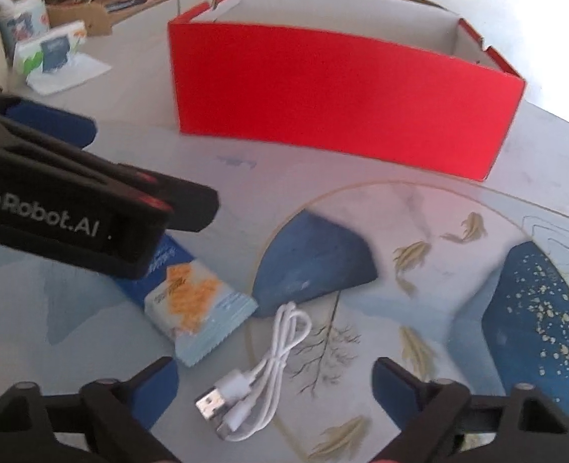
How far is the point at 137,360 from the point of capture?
0.177 metres

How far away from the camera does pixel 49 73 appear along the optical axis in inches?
17.00

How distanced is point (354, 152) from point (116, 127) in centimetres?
22.8

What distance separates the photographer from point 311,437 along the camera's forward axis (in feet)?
0.512

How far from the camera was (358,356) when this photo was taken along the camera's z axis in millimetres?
187

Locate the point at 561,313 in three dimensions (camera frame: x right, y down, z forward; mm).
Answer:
(202, 52, 212)

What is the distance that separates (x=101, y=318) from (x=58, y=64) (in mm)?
448

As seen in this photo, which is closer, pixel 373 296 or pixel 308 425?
pixel 308 425

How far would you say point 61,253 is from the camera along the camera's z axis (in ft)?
0.243

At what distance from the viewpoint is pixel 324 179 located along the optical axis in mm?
289

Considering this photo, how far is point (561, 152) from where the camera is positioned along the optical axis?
383mm

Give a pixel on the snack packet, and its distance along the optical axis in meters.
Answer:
(199, 318), 0.183 meters

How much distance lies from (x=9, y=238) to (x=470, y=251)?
0.870 feet

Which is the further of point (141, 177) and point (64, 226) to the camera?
point (141, 177)

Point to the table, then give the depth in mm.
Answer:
(537, 174), 335 mm

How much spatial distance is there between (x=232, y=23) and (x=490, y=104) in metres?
0.200

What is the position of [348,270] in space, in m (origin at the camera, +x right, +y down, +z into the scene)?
(0.039, 0.024, 0.228)

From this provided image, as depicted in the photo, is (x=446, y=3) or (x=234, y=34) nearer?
(x=234, y=34)

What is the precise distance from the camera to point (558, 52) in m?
0.865
